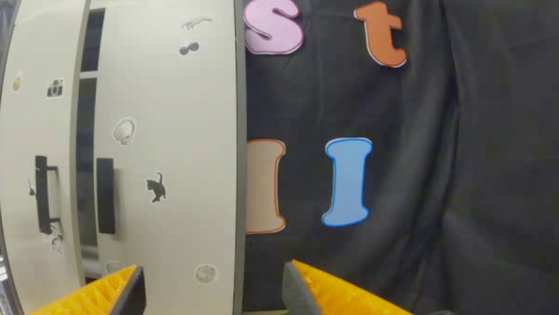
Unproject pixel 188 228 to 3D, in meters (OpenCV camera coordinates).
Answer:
(-0.155, 0.144, 0.497)

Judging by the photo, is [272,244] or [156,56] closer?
[156,56]

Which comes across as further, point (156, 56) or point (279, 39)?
point (279, 39)

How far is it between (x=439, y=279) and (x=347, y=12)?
48.24 inches

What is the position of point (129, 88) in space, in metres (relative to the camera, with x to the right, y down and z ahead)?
(-0.258, -0.137, 0.463)

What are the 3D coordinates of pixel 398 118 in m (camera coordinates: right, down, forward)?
(0.437, -0.152, 1.024)

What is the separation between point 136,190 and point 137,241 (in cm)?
10.7

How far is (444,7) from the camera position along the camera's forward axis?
1.049 m

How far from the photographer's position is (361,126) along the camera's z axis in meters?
0.992

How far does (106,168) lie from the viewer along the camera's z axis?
17.92 inches

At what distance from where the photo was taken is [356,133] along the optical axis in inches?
38.96

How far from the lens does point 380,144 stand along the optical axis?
101.1cm

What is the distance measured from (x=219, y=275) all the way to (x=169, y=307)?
0.427 feet

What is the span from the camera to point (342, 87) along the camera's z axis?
3.173 ft

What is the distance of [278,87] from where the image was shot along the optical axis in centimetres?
92.7

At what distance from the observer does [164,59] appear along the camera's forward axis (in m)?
0.477

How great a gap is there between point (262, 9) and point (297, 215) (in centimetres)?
78.7

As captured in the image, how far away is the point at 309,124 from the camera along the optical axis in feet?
3.125

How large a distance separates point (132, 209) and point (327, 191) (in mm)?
657

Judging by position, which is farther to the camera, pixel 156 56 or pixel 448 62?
pixel 448 62

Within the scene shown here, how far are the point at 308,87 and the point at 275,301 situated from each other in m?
0.854
